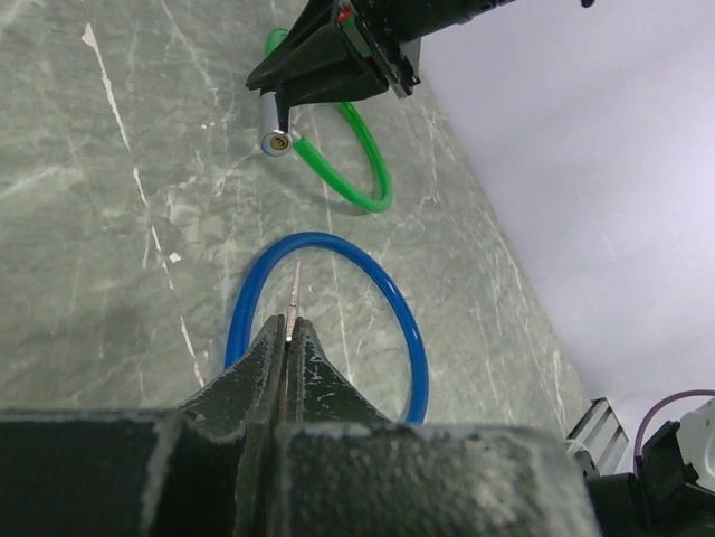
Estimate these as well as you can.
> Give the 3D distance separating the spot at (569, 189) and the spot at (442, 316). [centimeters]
39.0
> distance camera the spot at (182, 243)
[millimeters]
288
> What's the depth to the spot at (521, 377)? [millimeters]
567
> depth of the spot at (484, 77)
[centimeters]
82.7
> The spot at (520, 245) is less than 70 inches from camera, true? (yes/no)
Yes.
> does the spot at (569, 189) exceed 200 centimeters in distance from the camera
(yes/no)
No.
